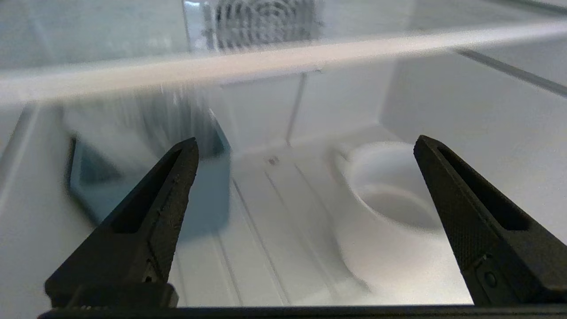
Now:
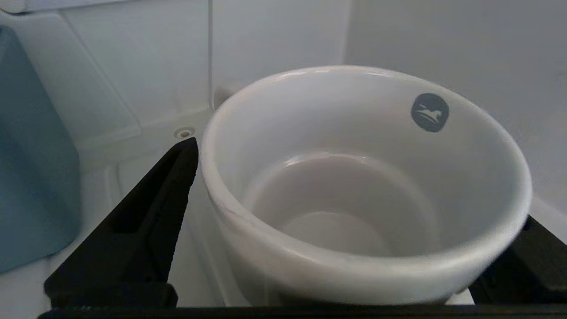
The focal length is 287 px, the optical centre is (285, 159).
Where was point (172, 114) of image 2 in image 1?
[262, 147]
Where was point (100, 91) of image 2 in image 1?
[227, 130]
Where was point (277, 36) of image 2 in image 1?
[336, 99]
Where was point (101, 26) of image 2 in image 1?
[239, 93]
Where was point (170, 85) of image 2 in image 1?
[266, 128]
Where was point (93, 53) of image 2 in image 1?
[230, 109]
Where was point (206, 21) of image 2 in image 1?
[296, 91]
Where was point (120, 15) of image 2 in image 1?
[251, 87]
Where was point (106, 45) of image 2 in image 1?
[238, 104]
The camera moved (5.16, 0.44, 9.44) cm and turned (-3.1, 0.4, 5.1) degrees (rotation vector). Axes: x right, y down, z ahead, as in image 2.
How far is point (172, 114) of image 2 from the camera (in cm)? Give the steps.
Match in image 1: (262, 147)
Lens distortion: small
Corrected for the turn = (262, 147) rotated by (3.1, -0.4, -5.1) degrees = (258, 134)
Shift in x = 258 - 172 = 86 px
Pixels from centre = 258 - 285 = -27 px
Depth = (focal length * move right - pixels from centre * move ahead) / shift = (287 * 5.16 - (-27) * 9.44) / 86 = (1480.92 - (-254.88)) / 86 = 1735.8 / 86 = 20.2 cm
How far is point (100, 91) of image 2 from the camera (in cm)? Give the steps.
Match in image 1: (227, 130)
Lens distortion: small
Corrected for the turn = (227, 130) rotated by (3.1, -0.4, -5.1) degrees = (221, 120)
Shift in x = 221 - 100 = 121 px
Pixels from centre = 221 - 285 = -64 px
Depth = (focal length * move right - pixels from centre * move ahead) / shift = (287 * 5.16 - (-64) * 9.44) / 121 = (1480.92 - (-604.16)) / 121 = 2085.08 / 121 = 17.2 cm
